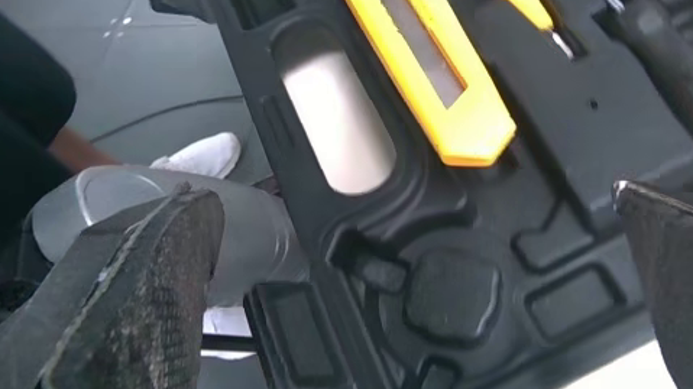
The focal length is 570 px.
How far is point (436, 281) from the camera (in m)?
0.17
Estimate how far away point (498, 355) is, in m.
0.16
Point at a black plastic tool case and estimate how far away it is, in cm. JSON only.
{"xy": [466, 291], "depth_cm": 16.3}
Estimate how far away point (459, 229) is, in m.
0.17
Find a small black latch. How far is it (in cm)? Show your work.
Location: (297, 344)
Edge pixels: (274, 282), (310, 387)
Size in the image = √((310 - 274)² + (387 - 282)²) = 111 px
Physical size ≈ 2.9 cm
Depth = focal length × physical size / size in the image = 570 × 2.9 / 111 = 14.9 cm
